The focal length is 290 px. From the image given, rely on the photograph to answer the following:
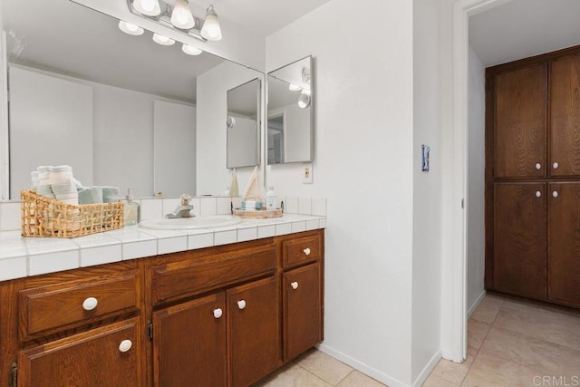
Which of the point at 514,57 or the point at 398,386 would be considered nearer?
the point at 398,386

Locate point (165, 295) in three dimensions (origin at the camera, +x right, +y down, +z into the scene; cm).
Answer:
(-45, 37, 103)

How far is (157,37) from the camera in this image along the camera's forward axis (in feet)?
5.11

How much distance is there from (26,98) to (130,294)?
961 millimetres

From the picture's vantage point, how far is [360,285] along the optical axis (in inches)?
62.3

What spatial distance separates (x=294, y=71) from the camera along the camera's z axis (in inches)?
74.1

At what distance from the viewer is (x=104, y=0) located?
1.37 meters

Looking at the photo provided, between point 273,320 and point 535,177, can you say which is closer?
point 273,320

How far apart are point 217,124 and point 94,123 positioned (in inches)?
28.1

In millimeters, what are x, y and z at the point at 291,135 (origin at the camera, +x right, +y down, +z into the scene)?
(9, -391, 1931)

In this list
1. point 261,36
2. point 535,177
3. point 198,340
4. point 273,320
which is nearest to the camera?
point 198,340

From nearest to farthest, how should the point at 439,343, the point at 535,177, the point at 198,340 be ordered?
the point at 198,340
the point at 439,343
the point at 535,177

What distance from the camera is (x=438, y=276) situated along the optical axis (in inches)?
66.6

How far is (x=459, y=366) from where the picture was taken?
163 centimetres

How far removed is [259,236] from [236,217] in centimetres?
42

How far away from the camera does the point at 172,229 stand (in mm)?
1175

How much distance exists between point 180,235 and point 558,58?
316 centimetres

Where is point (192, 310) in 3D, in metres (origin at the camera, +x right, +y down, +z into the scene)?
(-0.38, 0.45, 1.10)

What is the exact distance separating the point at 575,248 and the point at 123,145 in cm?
329

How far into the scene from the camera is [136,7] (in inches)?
57.1

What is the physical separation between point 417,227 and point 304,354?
102cm

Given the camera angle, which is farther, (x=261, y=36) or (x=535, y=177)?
(x=535, y=177)

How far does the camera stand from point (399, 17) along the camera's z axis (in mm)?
1412
